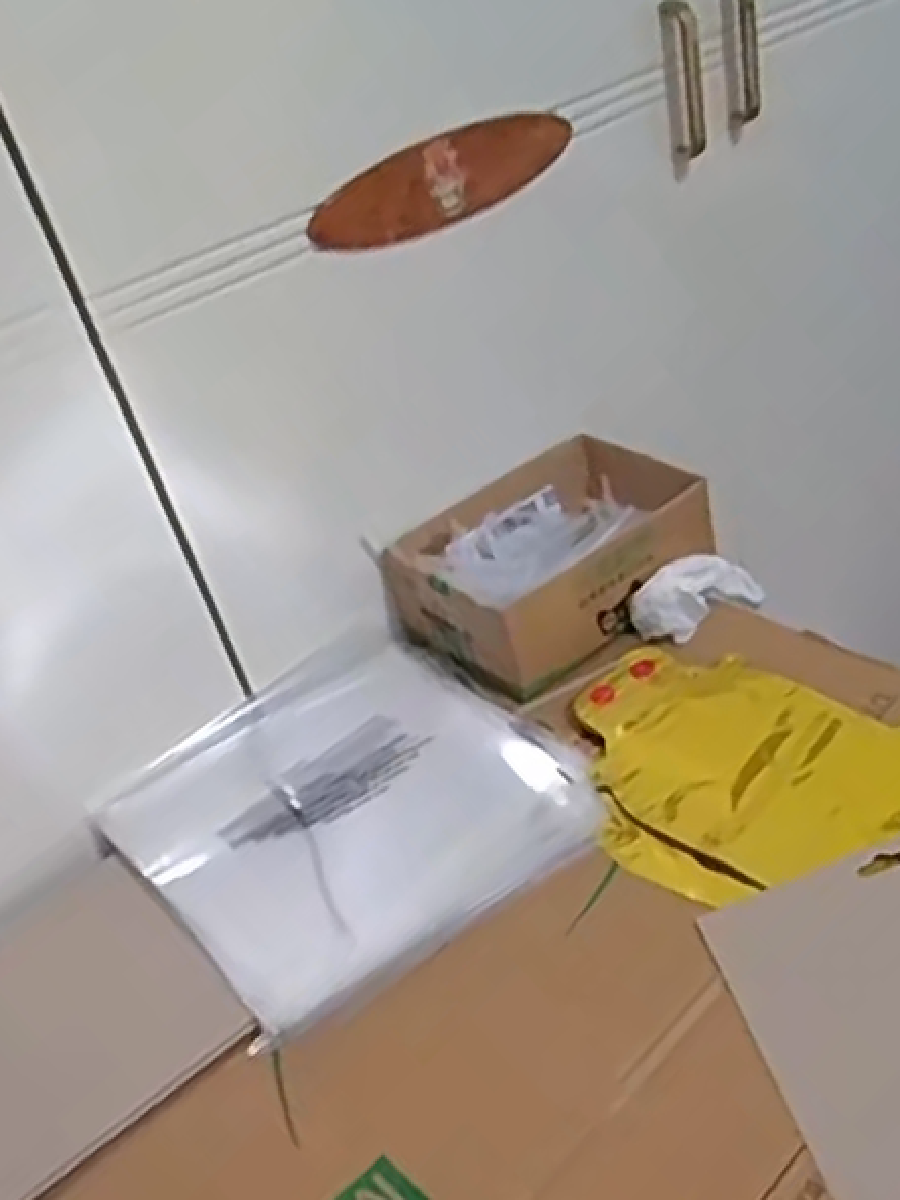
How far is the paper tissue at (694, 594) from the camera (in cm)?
77.6
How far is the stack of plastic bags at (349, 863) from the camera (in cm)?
67.5
